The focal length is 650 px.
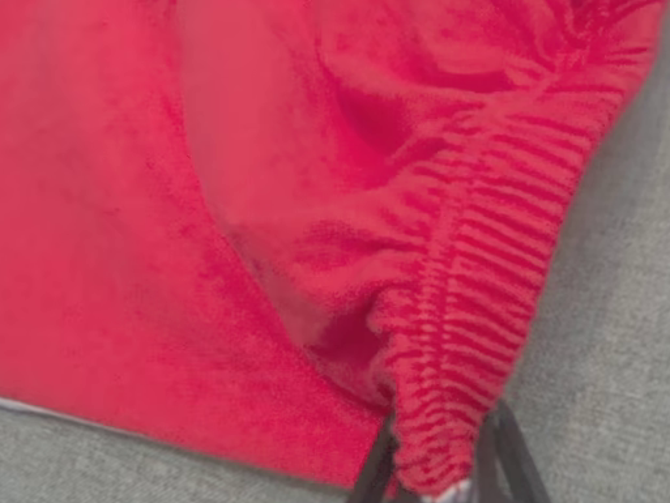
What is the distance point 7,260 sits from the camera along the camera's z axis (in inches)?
6.82

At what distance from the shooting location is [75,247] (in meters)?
0.163

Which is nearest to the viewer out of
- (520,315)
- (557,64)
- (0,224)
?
(520,315)

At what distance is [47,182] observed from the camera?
17.9cm

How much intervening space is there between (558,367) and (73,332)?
106 millimetres

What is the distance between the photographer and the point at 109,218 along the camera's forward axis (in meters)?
0.160

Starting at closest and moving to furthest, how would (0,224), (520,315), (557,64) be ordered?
(520,315) → (557,64) → (0,224)

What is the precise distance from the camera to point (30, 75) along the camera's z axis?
8.15 inches

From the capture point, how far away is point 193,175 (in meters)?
0.155

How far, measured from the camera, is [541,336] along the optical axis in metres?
0.111

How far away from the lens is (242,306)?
13.3 cm

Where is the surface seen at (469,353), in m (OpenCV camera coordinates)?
(0.020, 0.015, 0.092)

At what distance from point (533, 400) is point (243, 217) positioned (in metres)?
0.060

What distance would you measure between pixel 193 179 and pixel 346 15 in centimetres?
5.0

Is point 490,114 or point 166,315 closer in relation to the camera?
point 490,114

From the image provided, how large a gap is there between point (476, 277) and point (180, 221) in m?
0.078

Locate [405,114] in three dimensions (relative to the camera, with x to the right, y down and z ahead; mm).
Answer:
(14, -26, 123)

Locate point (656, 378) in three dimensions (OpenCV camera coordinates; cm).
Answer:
(5.2, 2.1, 9.8)

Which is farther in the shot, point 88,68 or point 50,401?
point 88,68

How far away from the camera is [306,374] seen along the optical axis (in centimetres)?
12.1

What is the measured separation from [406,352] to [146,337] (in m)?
0.070

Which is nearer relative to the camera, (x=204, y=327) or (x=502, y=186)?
(x=502, y=186)
